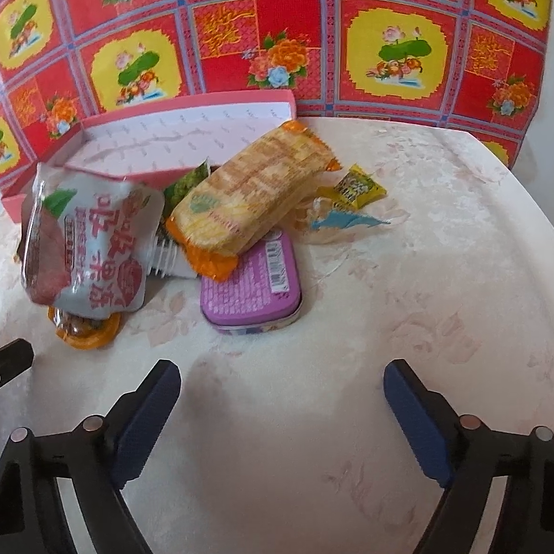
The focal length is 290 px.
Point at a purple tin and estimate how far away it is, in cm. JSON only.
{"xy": [260, 297], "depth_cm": 12.6}
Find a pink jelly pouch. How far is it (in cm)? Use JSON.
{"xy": [89, 229], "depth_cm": 10.9}
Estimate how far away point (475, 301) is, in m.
0.135
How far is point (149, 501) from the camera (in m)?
0.088
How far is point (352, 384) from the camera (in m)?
0.118
